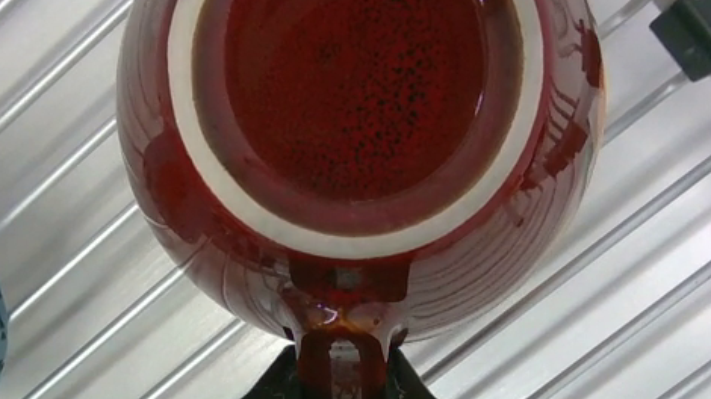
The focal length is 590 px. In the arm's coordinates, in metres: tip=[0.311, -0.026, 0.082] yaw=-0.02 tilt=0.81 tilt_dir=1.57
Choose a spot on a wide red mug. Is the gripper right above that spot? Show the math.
Wide red mug: at (359, 91)
Where the gripper would land: (348, 327)
Gap right in the image ≈ 0.004 m
Gap up in the image ≈ 0.056 m
Image right, in the arm's axes = (cos(yaw), sin(yaw)) = (cos(-0.02), sin(-0.02)) = (1.000, -0.020)
Image up, in the arm's axes = (-sin(yaw), cos(yaw)) = (0.020, 1.000)
Move = gap right · image right + gap up · image up = 0.004 · (1.000, -0.020) + 0.056 · (0.020, 1.000) = (0.005, 0.056) m
New position = tip + move = (0.311, -0.026) + (0.005, 0.056) = (0.316, 0.030) m
Distance to move = √(0.005² + 0.056²) = 0.056 m
Lined up (within 0.02 m)? 0.056 ≥ 0.02, so no
